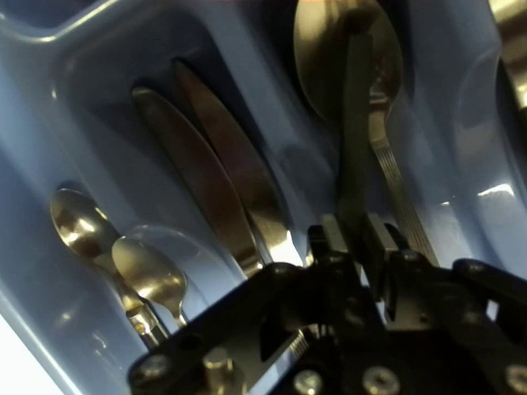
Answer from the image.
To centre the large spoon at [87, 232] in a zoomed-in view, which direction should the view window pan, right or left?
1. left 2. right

1

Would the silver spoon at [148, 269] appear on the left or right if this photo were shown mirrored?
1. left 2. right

2

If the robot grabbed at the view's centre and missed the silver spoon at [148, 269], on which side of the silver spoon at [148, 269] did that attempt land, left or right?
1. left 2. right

2

